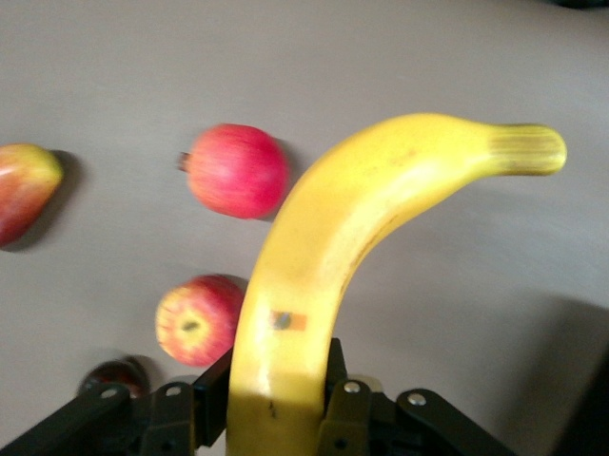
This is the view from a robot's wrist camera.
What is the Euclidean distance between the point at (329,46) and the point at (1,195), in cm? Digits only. 30.5
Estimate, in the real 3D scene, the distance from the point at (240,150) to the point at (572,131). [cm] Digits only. 27.5
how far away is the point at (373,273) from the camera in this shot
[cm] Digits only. 32.9
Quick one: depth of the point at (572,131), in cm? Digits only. 30.7
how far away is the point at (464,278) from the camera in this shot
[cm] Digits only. 32.2
